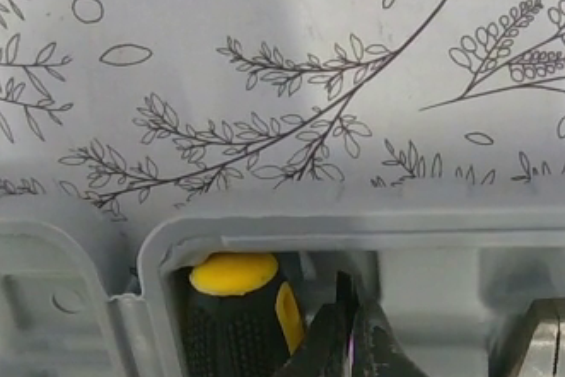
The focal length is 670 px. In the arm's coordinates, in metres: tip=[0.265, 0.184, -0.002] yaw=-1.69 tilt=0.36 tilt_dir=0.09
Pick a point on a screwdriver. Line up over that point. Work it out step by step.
Screwdriver: pixel (243, 321)
Where the gripper would land: (354, 295)
Offset right in the picture ≈ -0.023 m
Offset up in the picture ≈ 0.002 m
Picture right, in the arm's axes = (cos(yaw), sin(yaw)) = (cos(-1.69), sin(-1.69)) = (-0.119, -0.993)
Picture up, in the arm's axes = (-sin(yaw), cos(yaw)) = (0.993, -0.119)
Move = offset right × picture right + offset up × picture up = -0.023 × (-0.119, -0.993) + 0.002 × (0.993, -0.119) = (0.005, 0.023) m
New position = tip + move = (0.265, 0.184) + (0.005, 0.023) = (0.270, 0.207) m
Distance to move = √(0.005² + 0.023²) = 0.024 m
Lined up before moving (within 0.02 m)? 0.024 ≥ 0.02, so no
